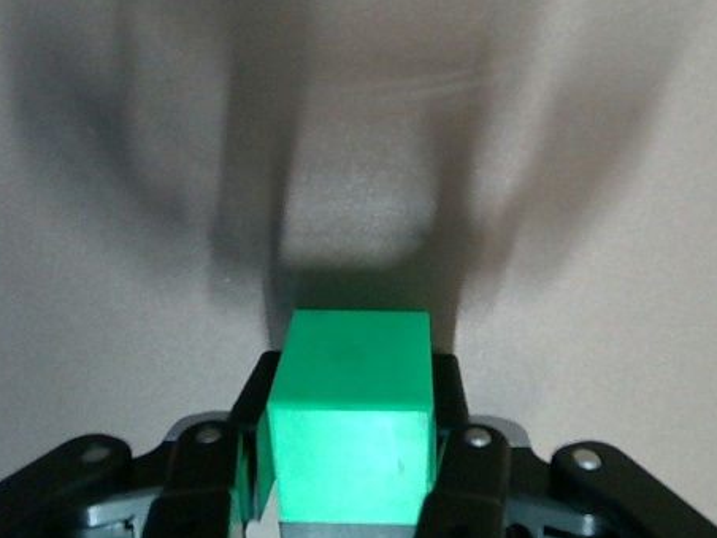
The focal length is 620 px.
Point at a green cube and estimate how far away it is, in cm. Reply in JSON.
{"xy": [352, 415], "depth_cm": 12.9}
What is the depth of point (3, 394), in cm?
18.0
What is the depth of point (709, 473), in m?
0.18
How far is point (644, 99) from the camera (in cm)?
13.6
